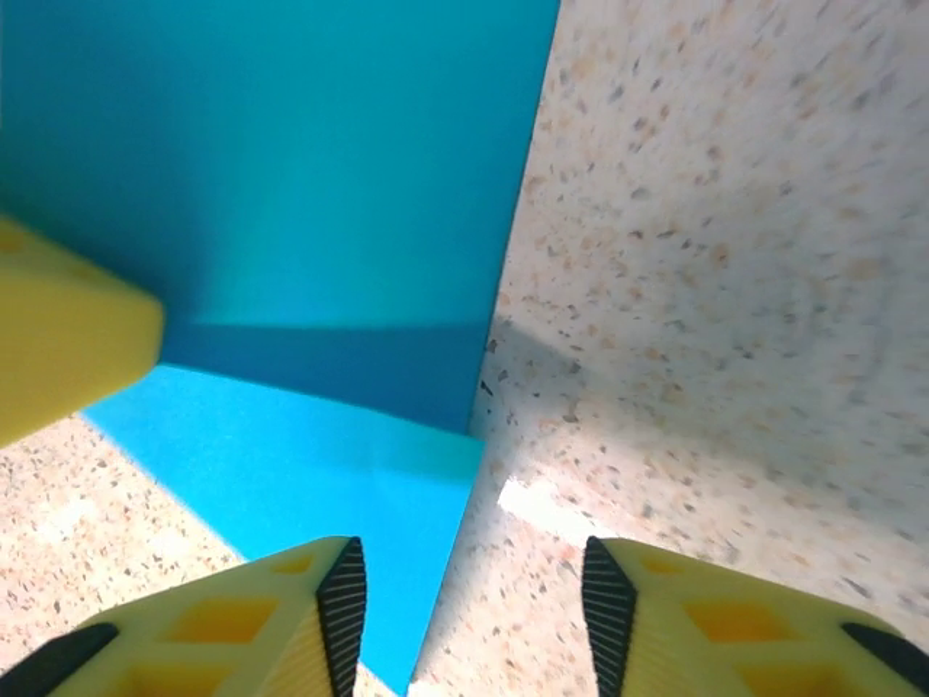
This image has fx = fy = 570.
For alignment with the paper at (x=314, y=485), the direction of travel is left.
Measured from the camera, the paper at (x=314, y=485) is 150 mm away.
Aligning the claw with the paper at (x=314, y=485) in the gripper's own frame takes 42 mm to the left and 26 mm down.
